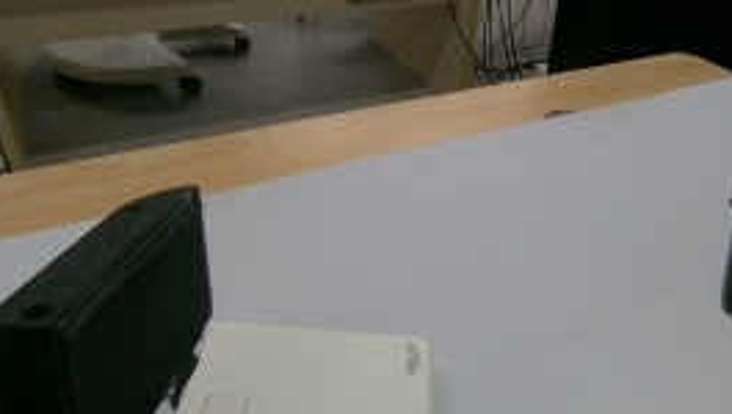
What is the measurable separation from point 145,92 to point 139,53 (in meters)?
0.11

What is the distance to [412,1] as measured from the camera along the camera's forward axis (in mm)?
1570

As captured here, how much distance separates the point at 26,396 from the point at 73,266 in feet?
0.05

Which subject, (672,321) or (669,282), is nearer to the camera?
(672,321)

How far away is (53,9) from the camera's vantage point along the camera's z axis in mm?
1218

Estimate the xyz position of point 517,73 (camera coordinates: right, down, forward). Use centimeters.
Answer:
(47.2, -41.5, 181.6)

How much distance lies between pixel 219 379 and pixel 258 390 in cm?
1.5

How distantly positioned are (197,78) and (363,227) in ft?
5.09

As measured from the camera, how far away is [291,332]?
0.23 meters

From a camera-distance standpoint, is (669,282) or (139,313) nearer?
(139,313)

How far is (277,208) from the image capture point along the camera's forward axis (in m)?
0.34

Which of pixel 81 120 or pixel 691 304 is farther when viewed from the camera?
pixel 81 120

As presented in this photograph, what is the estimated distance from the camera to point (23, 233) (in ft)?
1.11

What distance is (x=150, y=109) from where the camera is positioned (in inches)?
65.58

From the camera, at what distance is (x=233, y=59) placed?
1.97 metres

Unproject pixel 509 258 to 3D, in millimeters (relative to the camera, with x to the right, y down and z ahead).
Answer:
(76, 27, 313)

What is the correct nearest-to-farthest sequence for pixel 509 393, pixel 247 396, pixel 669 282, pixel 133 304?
1. pixel 133 304
2. pixel 247 396
3. pixel 509 393
4. pixel 669 282

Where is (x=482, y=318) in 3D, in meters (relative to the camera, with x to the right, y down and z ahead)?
(0.054, 0.052, 0.278)

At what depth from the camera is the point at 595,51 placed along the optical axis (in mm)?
1469

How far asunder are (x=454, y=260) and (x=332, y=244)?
0.06 metres

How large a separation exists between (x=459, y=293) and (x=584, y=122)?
0.717ft

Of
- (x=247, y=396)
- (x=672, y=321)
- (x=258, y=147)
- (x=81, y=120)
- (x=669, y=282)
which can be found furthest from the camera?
(x=81, y=120)

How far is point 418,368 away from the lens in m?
0.22
